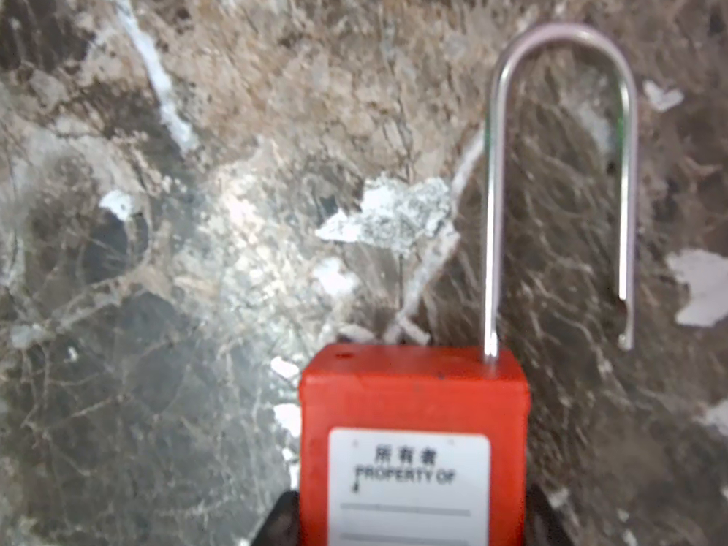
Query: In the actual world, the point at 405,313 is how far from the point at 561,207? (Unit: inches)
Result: ~1.5 inches
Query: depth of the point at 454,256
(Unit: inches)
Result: ~3.9 inches
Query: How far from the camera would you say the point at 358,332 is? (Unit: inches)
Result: ~4.1 inches
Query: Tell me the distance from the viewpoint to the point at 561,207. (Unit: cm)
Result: ~9.3 centimeters
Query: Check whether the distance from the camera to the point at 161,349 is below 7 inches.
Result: yes
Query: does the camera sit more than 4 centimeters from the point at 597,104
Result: yes
